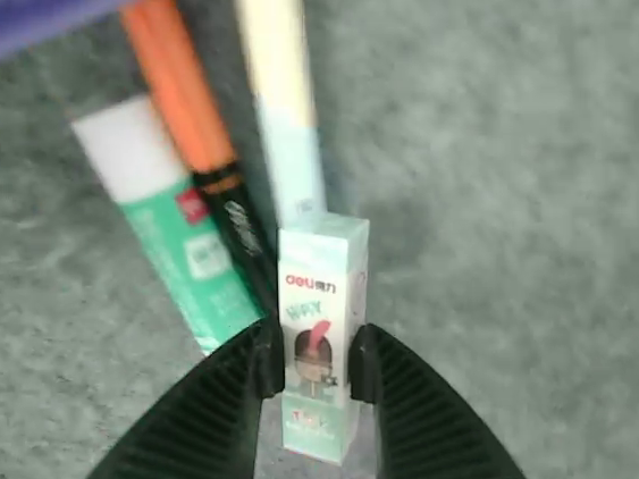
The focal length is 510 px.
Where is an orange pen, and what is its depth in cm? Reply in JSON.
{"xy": [153, 26], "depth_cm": 11.3}
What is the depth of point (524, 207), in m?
0.14
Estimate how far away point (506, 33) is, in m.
0.12
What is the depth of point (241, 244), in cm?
13.5
